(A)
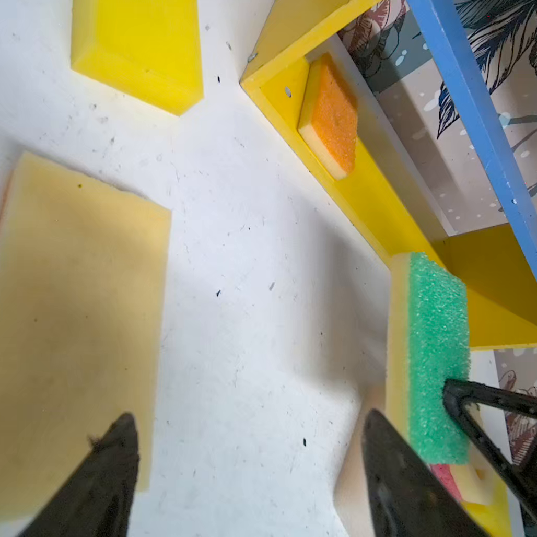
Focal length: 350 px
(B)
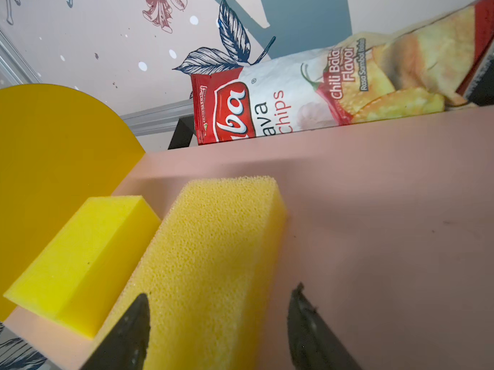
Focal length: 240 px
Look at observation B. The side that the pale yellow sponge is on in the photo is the left.
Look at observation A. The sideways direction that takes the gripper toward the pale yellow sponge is left.
